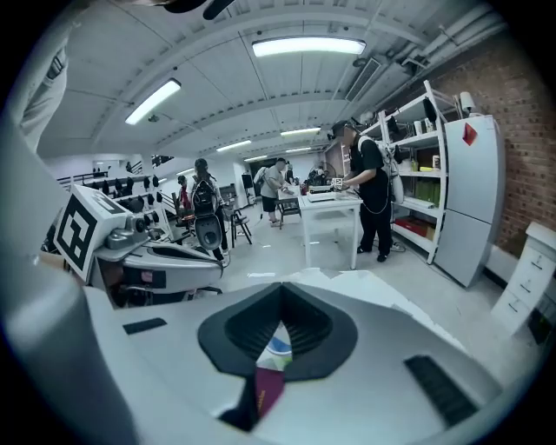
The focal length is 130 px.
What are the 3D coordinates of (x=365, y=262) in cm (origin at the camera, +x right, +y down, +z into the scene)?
(101.7, 54.8, 140.6)

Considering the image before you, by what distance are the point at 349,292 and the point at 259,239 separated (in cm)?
238.8

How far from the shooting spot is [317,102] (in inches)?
89.93

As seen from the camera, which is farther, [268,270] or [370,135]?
[370,135]

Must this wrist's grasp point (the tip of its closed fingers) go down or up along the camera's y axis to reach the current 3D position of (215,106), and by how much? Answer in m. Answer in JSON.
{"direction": "up", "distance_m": 2.461}

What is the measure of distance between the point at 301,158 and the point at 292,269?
4452 millimetres

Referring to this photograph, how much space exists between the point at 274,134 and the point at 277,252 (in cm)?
412.4

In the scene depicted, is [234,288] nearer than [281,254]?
Yes

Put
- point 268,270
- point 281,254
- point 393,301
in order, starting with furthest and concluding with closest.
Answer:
point 281,254 > point 268,270 > point 393,301

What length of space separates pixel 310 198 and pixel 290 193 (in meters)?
1.47

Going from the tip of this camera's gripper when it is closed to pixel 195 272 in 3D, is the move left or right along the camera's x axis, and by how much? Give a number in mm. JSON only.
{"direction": "left", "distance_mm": 87}

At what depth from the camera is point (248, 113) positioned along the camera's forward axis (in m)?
2.48

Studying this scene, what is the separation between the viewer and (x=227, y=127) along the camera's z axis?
3153mm

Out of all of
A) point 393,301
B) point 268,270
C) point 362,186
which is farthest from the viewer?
point 268,270

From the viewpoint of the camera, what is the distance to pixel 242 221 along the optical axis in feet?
7.86

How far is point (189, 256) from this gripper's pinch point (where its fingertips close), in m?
0.12

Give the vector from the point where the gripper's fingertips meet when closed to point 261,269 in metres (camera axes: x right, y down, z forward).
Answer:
(-0.278, 0.634, 1.558)

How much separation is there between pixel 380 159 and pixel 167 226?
4.22 meters

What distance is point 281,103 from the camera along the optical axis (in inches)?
90.61

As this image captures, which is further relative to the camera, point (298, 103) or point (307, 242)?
point (298, 103)

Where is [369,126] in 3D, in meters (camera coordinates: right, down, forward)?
(1.762, -1.859, 2.028)

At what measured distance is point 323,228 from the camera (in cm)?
125.9

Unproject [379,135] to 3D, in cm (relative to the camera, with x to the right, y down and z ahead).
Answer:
(200.9, -173.0, 207.4)

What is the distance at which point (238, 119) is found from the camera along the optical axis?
2.88m

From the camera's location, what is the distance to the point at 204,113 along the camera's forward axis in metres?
2.25

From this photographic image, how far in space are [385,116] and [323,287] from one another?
2531mm

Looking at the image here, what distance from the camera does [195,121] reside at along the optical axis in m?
2.43
